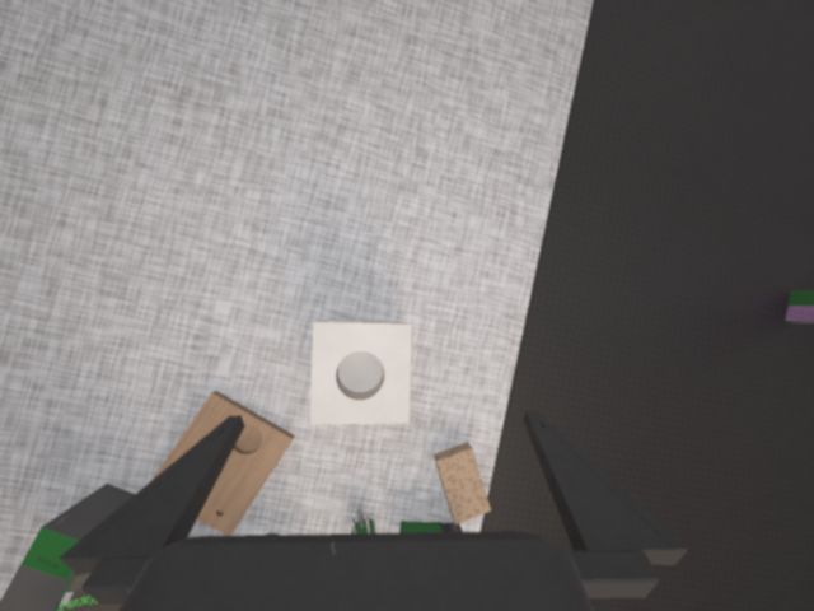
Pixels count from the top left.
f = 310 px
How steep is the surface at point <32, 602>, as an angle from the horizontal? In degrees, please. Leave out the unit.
0
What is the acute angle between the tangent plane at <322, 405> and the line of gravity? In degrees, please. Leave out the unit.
90
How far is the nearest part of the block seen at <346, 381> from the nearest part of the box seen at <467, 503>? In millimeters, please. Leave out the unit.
66
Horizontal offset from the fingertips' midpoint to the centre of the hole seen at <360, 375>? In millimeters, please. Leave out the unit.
15
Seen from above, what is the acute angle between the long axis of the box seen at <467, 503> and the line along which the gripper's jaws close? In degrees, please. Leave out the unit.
74
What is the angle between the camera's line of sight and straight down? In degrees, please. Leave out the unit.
8
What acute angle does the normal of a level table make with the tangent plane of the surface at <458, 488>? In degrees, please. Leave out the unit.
90
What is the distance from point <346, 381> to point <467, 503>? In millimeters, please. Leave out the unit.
176
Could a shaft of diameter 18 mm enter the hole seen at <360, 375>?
yes
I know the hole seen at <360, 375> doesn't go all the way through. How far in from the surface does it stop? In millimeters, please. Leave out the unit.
25
